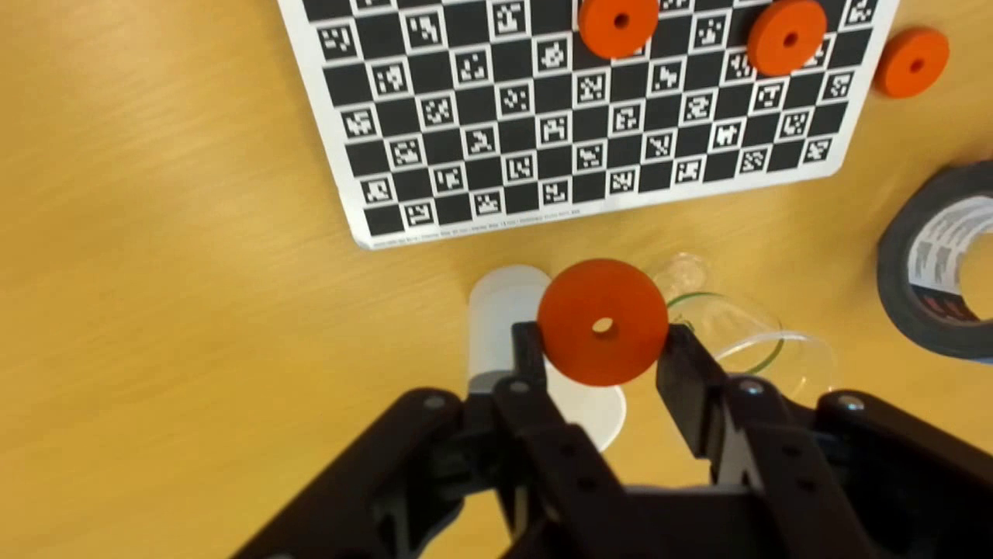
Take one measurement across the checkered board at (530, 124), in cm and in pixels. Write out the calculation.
Actual size ≈ 30.2 cm
Endpoints: (317, 124), (855, 124)
Size in the image = 855 - 317 = 538 px
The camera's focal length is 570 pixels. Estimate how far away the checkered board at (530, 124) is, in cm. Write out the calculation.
Depth = focal length × actual size / size in the image = 570 × 30.2 / 538 = 32.0 cm
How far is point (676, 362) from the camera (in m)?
0.154
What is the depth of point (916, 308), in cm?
36.7
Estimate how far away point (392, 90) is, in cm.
27.8
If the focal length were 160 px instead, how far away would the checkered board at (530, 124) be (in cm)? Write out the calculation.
Depth = focal length × actual size / size in the image = 160 × 30.2 / 538 = 9.0 cm
